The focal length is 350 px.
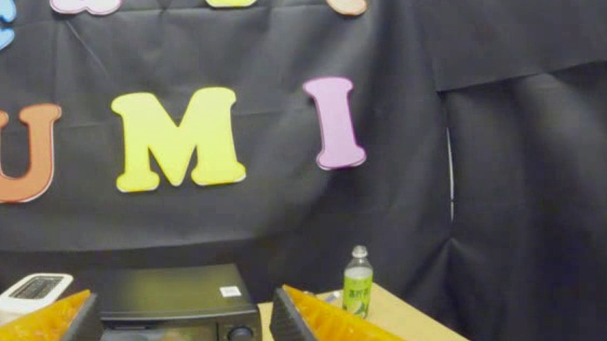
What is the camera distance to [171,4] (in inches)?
35.83

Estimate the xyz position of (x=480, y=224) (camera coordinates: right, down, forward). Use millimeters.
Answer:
(669, 223, 1136)

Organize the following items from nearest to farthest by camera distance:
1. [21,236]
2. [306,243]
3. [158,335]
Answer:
[158,335] → [21,236] → [306,243]

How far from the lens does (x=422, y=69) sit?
121.4 cm

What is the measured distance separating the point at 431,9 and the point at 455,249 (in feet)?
3.357

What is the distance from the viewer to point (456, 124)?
118.9cm

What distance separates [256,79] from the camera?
101.2 centimetres

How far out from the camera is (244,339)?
0.466m

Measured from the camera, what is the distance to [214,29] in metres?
0.956

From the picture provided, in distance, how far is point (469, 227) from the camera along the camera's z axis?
3.856 feet

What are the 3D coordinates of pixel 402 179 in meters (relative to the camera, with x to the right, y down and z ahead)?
(0.351, 0.038, 1.182)

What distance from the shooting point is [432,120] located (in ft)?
4.006

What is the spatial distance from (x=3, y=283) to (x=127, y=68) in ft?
2.755

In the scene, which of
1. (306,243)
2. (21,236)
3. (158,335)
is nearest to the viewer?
(158,335)

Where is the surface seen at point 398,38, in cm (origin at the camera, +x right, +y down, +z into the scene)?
(39.2, -54.6, 119.2)

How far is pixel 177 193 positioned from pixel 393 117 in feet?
2.525

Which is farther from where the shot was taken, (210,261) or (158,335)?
(210,261)

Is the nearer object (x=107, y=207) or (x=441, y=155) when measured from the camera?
(x=107, y=207)

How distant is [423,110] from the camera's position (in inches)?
47.67

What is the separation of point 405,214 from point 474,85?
0.565 metres

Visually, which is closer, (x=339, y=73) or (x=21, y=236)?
(x=21, y=236)

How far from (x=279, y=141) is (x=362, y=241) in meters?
0.463

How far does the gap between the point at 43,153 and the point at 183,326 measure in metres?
0.701
